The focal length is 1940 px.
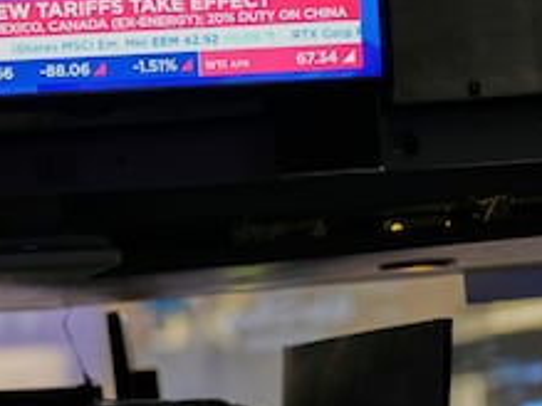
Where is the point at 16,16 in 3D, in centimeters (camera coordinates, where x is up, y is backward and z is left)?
(28, -289, 38)

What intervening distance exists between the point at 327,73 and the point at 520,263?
2.76 feet

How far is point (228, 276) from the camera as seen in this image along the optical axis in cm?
355

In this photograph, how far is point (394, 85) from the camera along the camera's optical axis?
9.53 feet

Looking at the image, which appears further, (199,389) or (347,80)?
(199,389)

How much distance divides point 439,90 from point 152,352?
120cm

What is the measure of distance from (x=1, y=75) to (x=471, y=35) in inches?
27.8

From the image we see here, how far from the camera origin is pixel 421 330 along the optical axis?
108 inches

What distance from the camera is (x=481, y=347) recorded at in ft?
25.5

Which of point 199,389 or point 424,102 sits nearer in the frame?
point 424,102

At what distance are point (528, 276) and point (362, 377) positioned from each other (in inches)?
30.9

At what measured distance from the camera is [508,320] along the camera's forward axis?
26.0 ft

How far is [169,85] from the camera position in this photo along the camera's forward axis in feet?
9.43

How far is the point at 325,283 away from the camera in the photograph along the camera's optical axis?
148 inches

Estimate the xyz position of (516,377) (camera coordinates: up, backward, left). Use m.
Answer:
(-0.73, -8.02, -1.02)

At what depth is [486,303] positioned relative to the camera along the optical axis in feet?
11.7

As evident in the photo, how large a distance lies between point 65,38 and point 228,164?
0.33 meters

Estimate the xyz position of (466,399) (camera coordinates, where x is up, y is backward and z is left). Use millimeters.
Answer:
(-802, -7858, -797)

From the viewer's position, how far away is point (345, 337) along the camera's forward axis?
301 centimetres

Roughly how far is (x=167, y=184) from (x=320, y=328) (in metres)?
1.71
